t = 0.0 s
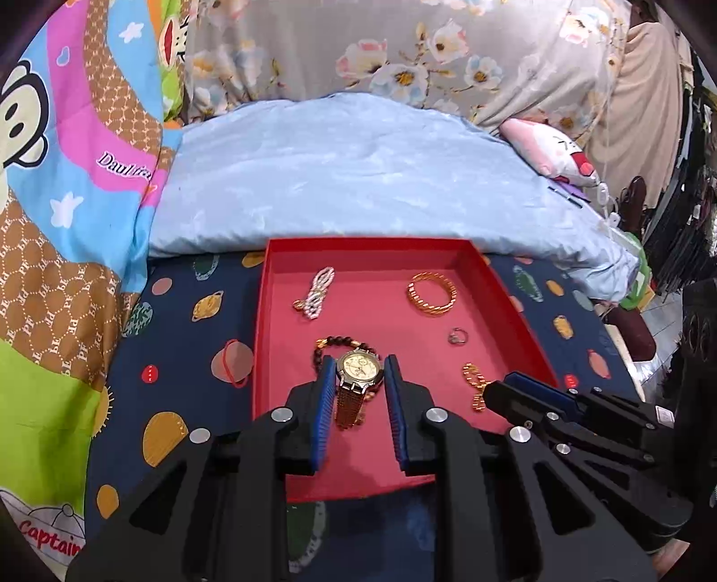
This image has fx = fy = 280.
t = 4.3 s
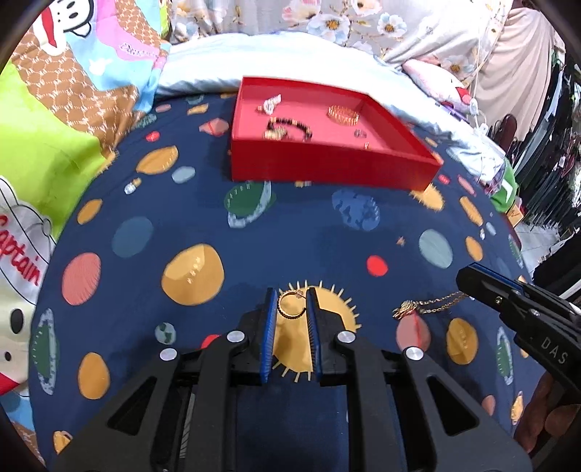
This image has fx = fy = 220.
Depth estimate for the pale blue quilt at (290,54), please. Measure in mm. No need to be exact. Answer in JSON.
{"estimate_mm": 580}
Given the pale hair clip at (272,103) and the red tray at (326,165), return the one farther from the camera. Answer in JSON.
{"estimate": "pale hair clip"}
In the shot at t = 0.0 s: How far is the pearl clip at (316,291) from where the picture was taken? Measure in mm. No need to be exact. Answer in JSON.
{"estimate_mm": 282}
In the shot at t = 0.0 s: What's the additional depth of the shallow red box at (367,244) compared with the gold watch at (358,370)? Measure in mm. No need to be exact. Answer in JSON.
{"estimate_mm": 177}
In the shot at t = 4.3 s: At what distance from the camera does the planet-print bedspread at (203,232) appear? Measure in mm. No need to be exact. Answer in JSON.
{"estimate_mm": 168}
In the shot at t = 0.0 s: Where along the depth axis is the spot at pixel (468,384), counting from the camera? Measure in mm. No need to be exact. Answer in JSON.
{"estimate_mm": 235}
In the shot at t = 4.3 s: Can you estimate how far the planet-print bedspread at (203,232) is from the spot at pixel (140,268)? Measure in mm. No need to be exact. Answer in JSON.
{"estimate_mm": 59}
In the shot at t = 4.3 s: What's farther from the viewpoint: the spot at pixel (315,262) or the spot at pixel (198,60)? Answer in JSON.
{"estimate": "spot at pixel (198,60)"}
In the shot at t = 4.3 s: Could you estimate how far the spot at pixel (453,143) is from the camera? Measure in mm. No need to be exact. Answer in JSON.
{"estimate_mm": 483}
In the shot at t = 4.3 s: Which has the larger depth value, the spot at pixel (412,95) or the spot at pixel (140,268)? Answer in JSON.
{"estimate": "spot at pixel (412,95)"}
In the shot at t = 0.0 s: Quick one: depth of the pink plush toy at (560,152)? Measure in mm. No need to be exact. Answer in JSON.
{"estimate_mm": 713}
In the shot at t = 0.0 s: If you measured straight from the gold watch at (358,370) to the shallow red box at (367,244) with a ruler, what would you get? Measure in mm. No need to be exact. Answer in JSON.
{"estimate_mm": 198}
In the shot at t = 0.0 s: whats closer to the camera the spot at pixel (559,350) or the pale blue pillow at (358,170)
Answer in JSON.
{"estimate": "spot at pixel (559,350)"}
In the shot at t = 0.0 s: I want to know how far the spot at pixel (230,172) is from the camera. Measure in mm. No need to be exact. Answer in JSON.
{"estimate_mm": 397}
